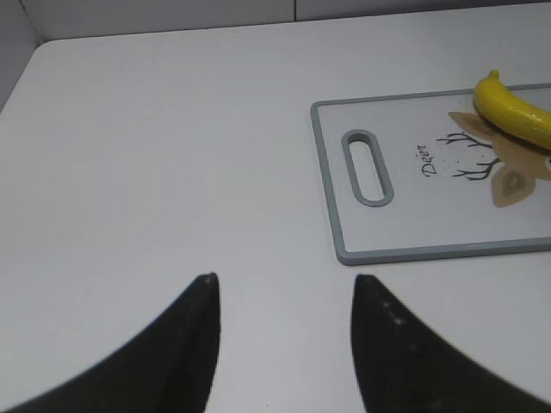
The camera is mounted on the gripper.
**Question:** How far left or right should I steer the arm to line up with the grey handle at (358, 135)? Roughly is fine.
**Answer:** Right: 88 mm.

**Question:** Approach-axis distance from fingertips to the grey handle, please. Roughly is fine.
**Answer:** Roughly 373 mm.

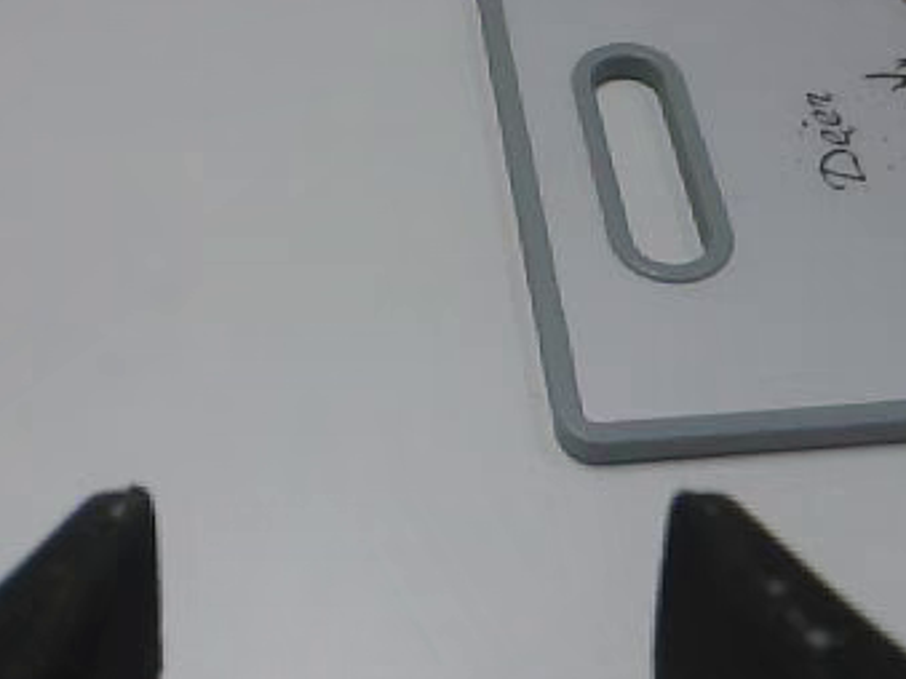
**Question:** How far left or right should I steer the arm to line up with the grey handle? Roughly is fine.
**Answer:** Right: 90 mm.

**Question:** Approach-axis distance from fingertips to the grey handle, please. Roughly is fine.
**Answer:** Roughly 374 mm.

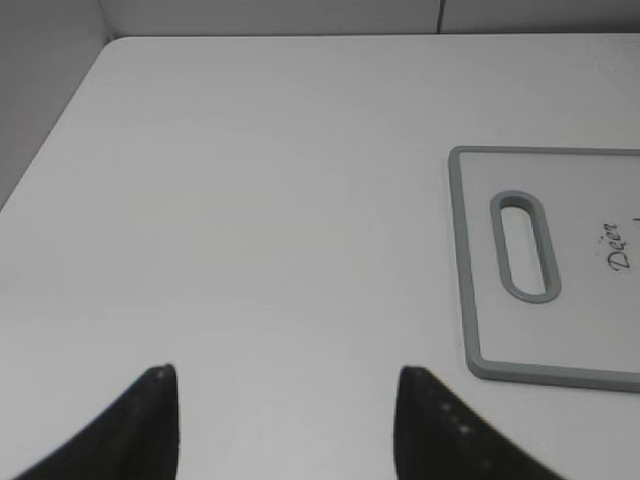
**Question:** How far left or right should I steer the arm to line up with the grey handle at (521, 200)? Roughly is fine.
**Answer:** Right: 194 mm.

**Question:** Approach-axis distance from fingertips to the grey handle, please. Roughly is fine.
**Answer:** Roughly 346 mm.

